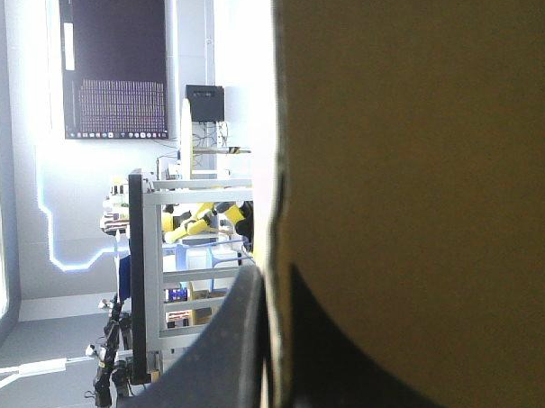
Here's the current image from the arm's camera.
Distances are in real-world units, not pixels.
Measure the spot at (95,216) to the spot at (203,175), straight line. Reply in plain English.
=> distance from the spot at (95,216) to the spot at (203,175) is roughly 1.637 m
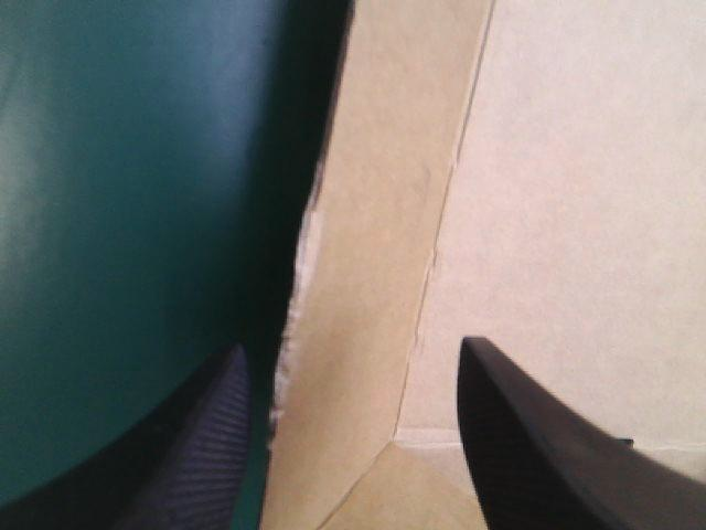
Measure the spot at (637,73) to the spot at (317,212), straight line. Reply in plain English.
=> distance from the spot at (637,73) to the spot at (317,212) is roughly 0.176 m
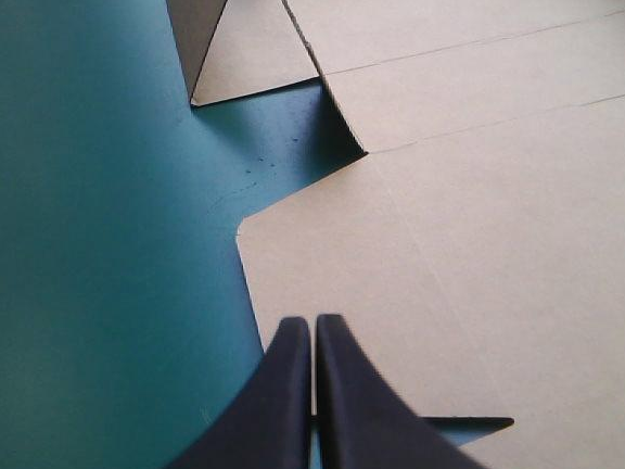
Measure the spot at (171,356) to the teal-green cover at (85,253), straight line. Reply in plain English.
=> distance from the spot at (171,356) to the teal-green cover at (85,253) is roughly 0.092 m
